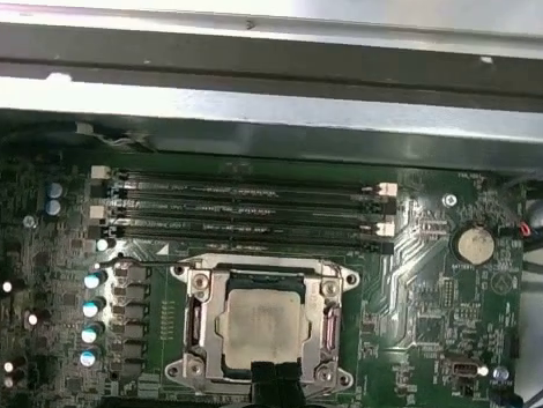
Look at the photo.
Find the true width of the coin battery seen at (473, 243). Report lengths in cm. approximately 2.3cm
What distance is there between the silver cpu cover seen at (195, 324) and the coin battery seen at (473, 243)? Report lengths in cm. approximately 15.5cm
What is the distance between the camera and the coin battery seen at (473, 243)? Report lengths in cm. approximately 24.7cm
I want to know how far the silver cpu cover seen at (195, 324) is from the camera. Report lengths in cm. approximately 24.4cm
